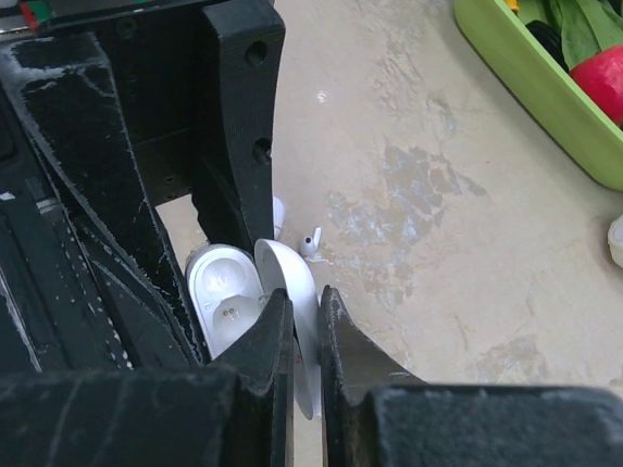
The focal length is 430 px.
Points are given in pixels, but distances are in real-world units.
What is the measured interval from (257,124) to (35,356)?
309 mm

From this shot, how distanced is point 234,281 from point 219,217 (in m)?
0.030

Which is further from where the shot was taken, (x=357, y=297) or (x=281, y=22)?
(x=357, y=297)

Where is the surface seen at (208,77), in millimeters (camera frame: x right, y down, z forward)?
(-30, -45, 124)

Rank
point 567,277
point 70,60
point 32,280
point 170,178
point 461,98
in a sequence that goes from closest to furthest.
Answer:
point 70,60 → point 170,178 → point 32,280 → point 567,277 → point 461,98

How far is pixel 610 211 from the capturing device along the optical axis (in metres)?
0.467

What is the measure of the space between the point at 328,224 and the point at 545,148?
26.6 centimetres

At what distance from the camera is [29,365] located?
1.084 feet

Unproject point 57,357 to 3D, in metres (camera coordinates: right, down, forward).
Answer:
(-0.204, 0.100, 0.337)

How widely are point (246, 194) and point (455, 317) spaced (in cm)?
32.0

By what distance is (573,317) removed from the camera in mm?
427

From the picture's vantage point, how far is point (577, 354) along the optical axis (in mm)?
417

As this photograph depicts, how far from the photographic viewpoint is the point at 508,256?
43.2cm

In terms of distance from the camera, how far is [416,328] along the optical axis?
1.303 feet

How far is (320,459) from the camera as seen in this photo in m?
0.354

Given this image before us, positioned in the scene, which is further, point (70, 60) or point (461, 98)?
point (461, 98)

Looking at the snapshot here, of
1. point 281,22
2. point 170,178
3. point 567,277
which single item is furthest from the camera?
point 567,277

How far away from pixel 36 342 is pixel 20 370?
0.076ft

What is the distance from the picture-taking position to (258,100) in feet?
0.432

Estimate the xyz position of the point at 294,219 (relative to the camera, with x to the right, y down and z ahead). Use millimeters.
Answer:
(-16, -13, 405)

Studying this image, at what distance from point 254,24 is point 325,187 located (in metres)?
0.307

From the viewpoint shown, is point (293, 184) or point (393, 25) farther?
point (393, 25)

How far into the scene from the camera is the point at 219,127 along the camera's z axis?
0.436 feet
